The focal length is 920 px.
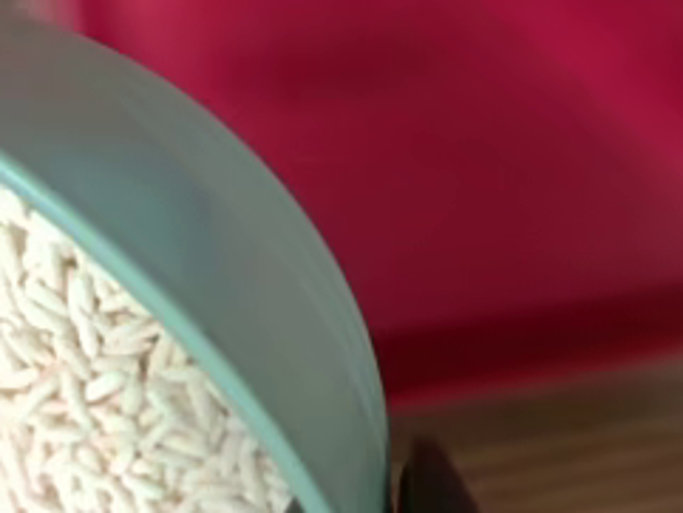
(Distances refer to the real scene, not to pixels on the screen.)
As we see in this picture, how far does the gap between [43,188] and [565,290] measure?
197mm

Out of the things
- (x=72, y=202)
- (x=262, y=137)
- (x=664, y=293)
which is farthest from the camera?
(x=664, y=293)

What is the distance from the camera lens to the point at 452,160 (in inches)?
9.14

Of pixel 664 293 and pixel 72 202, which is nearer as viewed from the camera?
pixel 72 202

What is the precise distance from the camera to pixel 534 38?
0.226 meters

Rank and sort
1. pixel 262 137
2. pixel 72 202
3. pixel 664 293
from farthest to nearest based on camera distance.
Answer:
1. pixel 664 293
2. pixel 262 137
3. pixel 72 202

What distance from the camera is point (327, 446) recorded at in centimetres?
8.1

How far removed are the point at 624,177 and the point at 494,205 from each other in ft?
0.118

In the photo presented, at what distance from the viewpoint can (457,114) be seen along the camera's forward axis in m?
0.229

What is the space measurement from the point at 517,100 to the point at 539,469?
0.339ft

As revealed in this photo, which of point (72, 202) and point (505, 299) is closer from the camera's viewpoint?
point (72, 202)

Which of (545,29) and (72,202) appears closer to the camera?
(72,202)

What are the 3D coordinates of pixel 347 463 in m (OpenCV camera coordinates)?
(0.001, 0.018, 0.082)

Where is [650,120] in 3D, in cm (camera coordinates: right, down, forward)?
(8.1, -3.6, 23.5)

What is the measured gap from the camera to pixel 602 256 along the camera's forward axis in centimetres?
24.4

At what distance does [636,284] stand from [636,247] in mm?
10

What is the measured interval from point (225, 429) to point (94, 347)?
0.019 m

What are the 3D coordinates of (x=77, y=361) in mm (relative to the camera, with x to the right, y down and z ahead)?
(-32, 12, 116)

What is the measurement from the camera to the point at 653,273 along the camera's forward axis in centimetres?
24.7

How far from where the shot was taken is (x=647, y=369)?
25.7 cm

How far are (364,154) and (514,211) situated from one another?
4.2 centimetres

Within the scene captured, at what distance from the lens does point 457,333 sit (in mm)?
245

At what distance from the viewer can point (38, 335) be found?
115 mm
